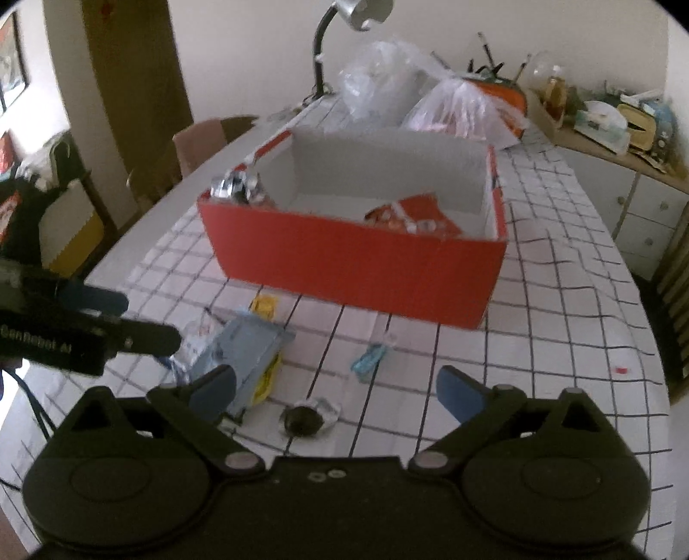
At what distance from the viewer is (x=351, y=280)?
0.283 meters

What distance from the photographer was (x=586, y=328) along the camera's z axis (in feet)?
0.858

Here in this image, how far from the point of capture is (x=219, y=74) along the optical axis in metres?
0.952

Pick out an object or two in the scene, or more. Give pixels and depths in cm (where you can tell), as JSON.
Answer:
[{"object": "dark round sweet", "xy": [303, 420], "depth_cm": 23.3}, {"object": "small yellow sachet", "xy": [264, 305], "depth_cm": 31.0}, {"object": "red cardboard box", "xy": [353, 262], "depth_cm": 26.3}, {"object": "small teal wrapper", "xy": [368, 359], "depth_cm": 25.9}, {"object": "light blue packet", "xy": [245, 357], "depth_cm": 24.1}, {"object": "cluttered sideboard", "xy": [611, 129]}]

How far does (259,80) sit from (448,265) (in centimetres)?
110.7

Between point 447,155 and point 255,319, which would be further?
point 447,155

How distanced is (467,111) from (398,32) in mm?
560

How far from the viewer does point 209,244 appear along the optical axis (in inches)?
16.05

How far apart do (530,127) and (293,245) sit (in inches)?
30.63

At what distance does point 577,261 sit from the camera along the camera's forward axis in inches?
12.59

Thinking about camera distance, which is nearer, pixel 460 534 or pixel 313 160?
pixel 460 534

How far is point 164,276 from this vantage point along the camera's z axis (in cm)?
37.3

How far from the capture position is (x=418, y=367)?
0.262 m

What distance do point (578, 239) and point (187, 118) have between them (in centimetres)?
279.6

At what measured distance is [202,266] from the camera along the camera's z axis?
0.379m

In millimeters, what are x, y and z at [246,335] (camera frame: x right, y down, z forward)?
(-77, 35, 258)

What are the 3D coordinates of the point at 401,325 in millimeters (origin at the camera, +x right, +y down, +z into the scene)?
(58, 29, 294)

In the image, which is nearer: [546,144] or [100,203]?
[546,144]
